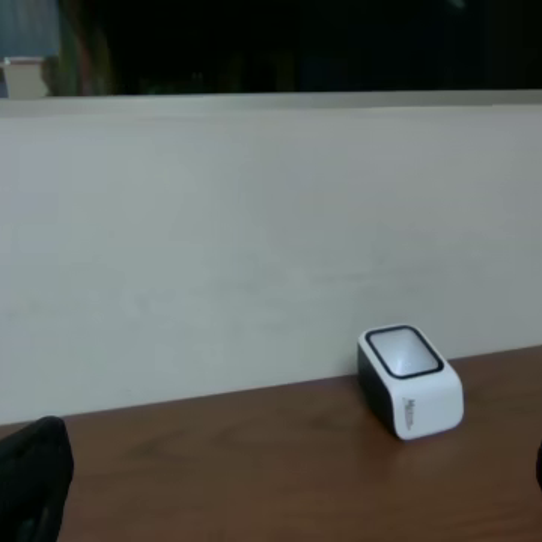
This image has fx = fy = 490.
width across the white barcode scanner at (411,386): 4.2 in.
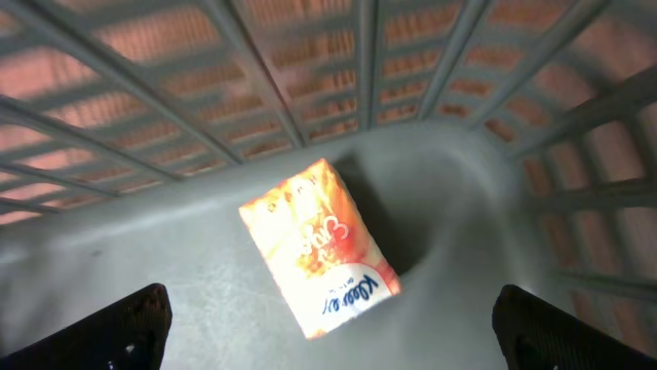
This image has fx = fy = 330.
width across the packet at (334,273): 2.0 in.
